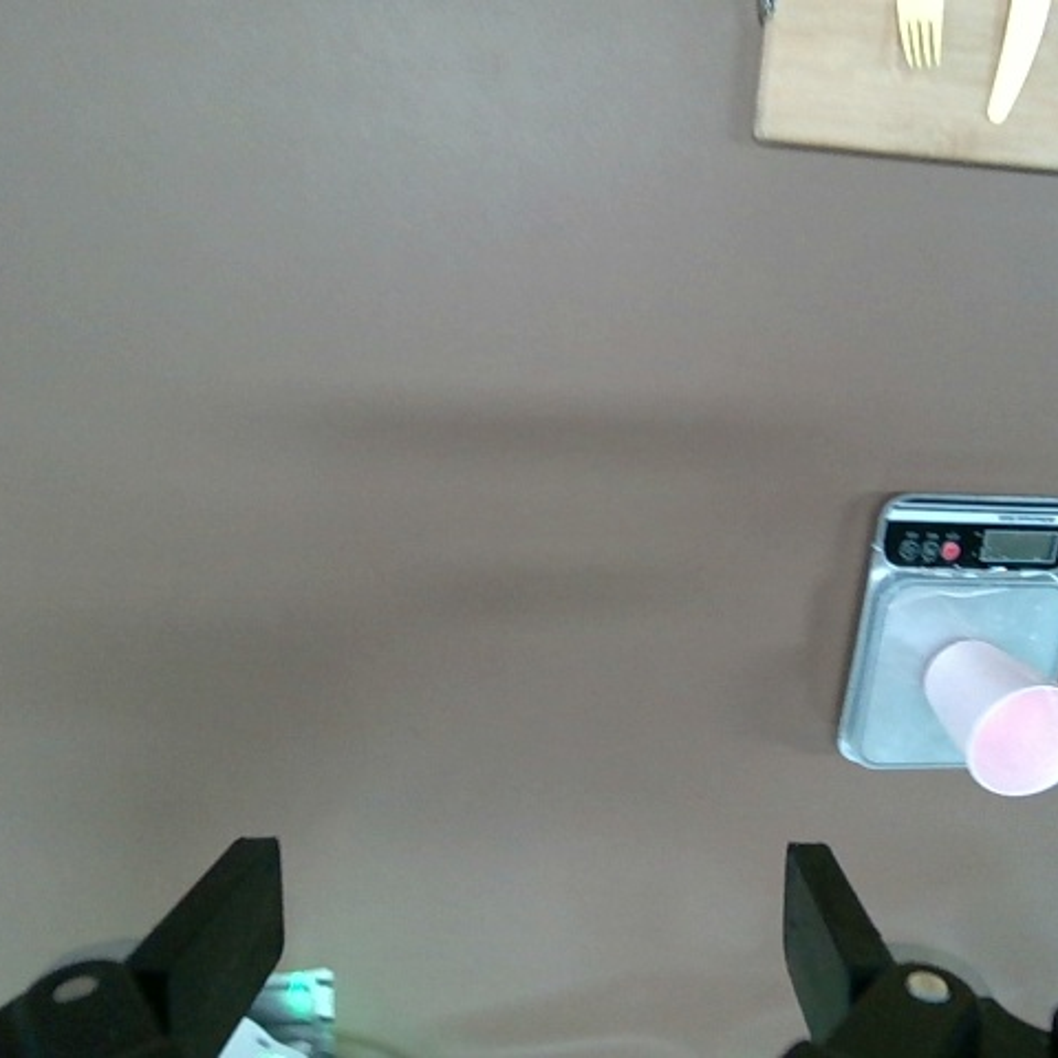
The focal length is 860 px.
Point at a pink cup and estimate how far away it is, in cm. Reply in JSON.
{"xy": [1021, 732], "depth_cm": 49.9}
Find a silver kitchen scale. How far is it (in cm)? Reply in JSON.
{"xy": [964, 567], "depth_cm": 57.1}
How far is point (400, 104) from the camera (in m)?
0.458
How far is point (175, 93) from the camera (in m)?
0.444
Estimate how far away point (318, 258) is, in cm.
47.9
